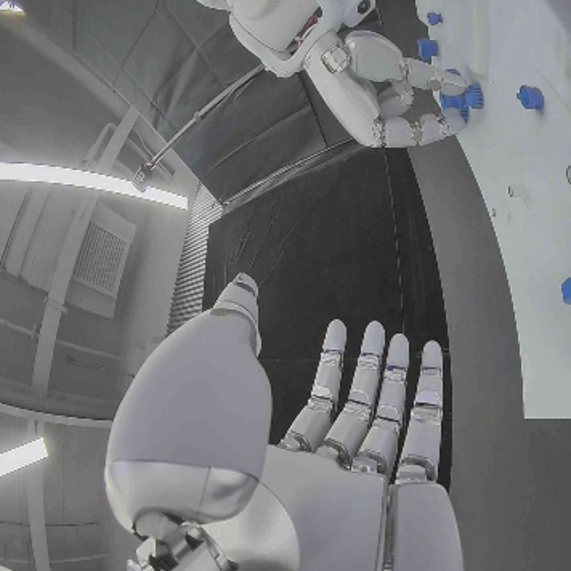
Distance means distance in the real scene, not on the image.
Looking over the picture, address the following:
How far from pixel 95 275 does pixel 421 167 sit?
2504 millimetres

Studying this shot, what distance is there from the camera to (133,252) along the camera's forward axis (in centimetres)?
199.8

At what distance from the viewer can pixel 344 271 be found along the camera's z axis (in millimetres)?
853

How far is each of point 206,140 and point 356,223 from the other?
3.115ft

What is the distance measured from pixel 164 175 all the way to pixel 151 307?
3.967 feet

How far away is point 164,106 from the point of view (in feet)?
3.182

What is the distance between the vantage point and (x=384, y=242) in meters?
0.779

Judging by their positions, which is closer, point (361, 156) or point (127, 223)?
point (361, 156)

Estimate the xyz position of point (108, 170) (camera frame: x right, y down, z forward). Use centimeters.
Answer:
(-167.9, -96.1, 161.1)

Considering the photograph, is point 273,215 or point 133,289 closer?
point 273,215

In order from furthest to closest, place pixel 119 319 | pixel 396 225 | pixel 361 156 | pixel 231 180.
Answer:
pixel 119 319 → pixel 231 180 → pixel 361 156 → pixel 396 225

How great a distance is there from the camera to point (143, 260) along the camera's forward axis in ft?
6.724

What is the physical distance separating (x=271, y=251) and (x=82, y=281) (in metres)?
1.913

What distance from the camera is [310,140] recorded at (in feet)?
3.802

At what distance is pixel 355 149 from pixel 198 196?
4.841 ft

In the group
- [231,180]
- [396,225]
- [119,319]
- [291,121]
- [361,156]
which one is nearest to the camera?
[396,225]

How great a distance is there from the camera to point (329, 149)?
1172 millimetres

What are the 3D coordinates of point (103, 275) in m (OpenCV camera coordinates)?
(-1.817, -0.145, 1.731)

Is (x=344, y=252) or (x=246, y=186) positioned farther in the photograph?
(x=246, y=186)

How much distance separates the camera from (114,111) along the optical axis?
175.9 centimetres

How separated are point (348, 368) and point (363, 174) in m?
0.661

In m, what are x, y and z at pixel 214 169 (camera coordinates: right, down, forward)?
(-0.454, -0.621, 1.326)

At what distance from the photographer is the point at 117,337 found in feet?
5.872
